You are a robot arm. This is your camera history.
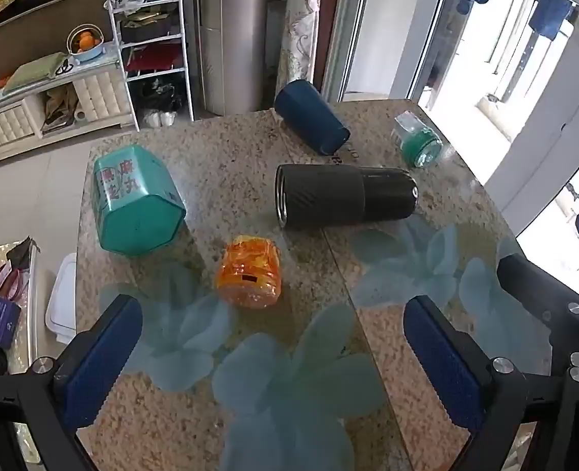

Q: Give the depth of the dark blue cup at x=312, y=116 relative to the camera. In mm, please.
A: Approximately 386 millimetres
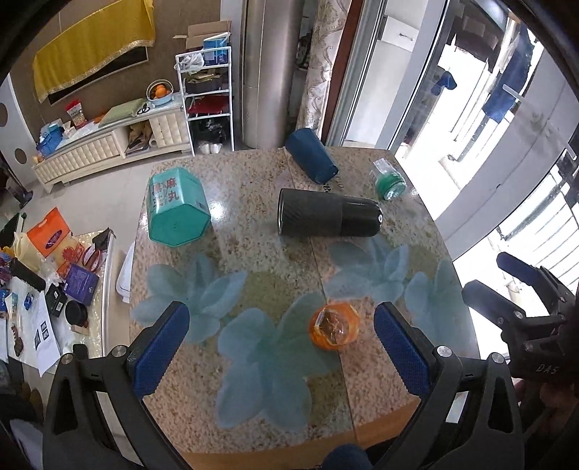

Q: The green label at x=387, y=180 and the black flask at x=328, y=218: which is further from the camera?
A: The green label
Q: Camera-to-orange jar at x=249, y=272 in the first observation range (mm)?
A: Approximately 257 millimetres
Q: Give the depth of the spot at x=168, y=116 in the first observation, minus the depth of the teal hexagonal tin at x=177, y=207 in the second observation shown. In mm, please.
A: 1049 millimetres
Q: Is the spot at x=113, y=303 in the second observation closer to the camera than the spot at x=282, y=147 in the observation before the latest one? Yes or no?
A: No
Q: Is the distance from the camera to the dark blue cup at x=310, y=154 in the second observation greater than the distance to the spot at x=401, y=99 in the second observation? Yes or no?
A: No
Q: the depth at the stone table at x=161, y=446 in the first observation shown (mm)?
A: Approximately 219 millimetres
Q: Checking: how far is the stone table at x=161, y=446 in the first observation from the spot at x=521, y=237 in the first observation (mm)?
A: Approximately 798 millimetres
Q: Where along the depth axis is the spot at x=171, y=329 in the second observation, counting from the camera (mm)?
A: Approximately 87 millimetres
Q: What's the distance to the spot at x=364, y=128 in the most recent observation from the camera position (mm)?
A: Approximately 1349 millimetres
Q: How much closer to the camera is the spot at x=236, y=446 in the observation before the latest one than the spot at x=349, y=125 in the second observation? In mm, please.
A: 1073 millimetres
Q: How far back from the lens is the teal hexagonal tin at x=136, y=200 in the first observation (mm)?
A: Approximately 251 millimetres
